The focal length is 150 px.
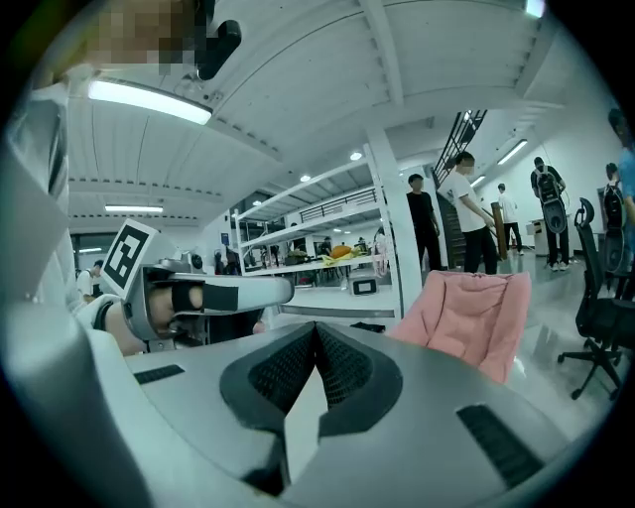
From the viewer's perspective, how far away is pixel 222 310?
0.100m

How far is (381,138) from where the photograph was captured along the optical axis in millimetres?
1459

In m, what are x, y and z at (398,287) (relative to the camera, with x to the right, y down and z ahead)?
(0.646, 0.290, 1.094)

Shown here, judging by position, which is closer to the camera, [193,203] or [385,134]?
[385,134]

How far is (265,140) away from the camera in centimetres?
183.7

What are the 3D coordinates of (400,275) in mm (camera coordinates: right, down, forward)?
(883, 260, 1466)

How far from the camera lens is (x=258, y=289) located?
0.384 ft

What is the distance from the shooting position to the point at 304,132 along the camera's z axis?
1.832m

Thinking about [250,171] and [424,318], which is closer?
[424,318]

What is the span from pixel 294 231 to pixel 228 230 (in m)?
4.412

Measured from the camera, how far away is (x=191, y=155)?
5.218ft

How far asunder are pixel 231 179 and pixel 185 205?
5.013ft

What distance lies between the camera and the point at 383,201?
111.3 centimetres

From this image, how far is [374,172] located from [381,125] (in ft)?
3.268

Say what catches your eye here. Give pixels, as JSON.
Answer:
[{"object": "chair", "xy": [477, 316]}]

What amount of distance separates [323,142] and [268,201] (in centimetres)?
138.5

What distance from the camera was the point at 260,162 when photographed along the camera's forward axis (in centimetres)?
228.2

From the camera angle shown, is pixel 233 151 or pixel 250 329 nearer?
pixel 250 329
